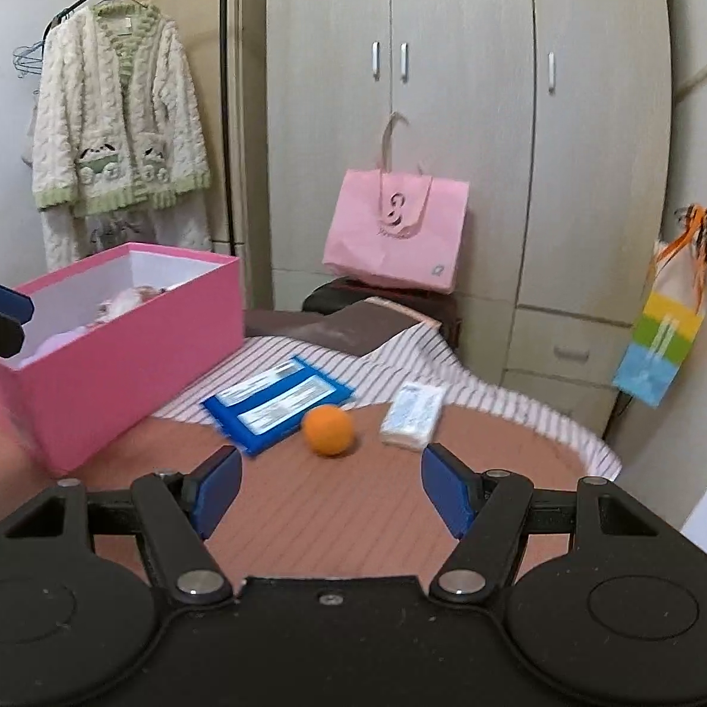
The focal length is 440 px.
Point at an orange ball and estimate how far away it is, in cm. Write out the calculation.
Location: (328, 426)
Opposite edges: (317, 407), (340, 453)
Size in pixels = sqrt((340 - 317)^2 + (453 - 407)^2) = 51 px
Real size: about 4.2 cm
Distance = focal length * real size / size in pixels = 440 * 4.2 / 51 = 36.2 cm
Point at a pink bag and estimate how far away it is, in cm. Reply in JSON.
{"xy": [394, 233], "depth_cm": 97.5}
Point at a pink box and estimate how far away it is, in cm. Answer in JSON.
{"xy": [64, 405], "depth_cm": 31.2}
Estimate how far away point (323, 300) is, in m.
1.044
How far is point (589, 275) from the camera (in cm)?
94.3
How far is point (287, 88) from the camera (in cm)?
102.8
